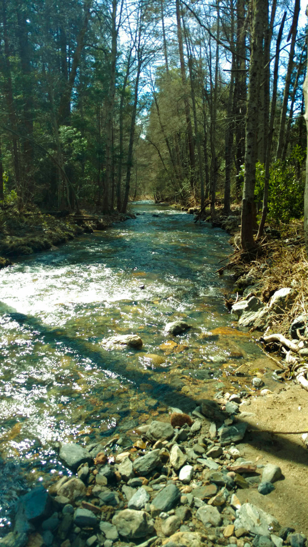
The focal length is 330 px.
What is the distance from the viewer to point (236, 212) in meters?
18.7

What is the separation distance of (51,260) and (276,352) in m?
7.48

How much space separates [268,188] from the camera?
293 inches

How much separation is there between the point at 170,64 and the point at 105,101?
9009mm

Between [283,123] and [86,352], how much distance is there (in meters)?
12.1

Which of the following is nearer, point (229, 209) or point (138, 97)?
point (229, 209)

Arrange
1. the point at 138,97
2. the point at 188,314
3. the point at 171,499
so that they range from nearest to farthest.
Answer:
the point at 171,499, the point at 188,314, the point at 138,97

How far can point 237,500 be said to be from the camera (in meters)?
2.18

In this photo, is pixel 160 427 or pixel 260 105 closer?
pixel 160 427

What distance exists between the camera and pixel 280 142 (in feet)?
42.0

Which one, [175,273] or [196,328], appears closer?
[196,328]

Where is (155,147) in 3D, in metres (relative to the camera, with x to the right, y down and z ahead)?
(0.14, -13.26, 35.03)

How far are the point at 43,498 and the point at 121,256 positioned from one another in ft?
27.7

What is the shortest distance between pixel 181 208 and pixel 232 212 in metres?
11.1

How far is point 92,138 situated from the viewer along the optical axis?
24.0 meters

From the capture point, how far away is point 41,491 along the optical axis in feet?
7.55

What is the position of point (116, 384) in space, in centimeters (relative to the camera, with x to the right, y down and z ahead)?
(-41, 123, 367)

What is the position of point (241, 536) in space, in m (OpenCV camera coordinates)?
(0.51, 1.54, 1.96)

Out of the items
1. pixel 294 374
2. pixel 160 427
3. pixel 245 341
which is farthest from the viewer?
pixel 245 341

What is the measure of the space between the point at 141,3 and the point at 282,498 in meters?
24.7

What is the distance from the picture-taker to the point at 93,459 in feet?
8.58

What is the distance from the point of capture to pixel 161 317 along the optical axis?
554 cm

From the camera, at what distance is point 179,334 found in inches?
191
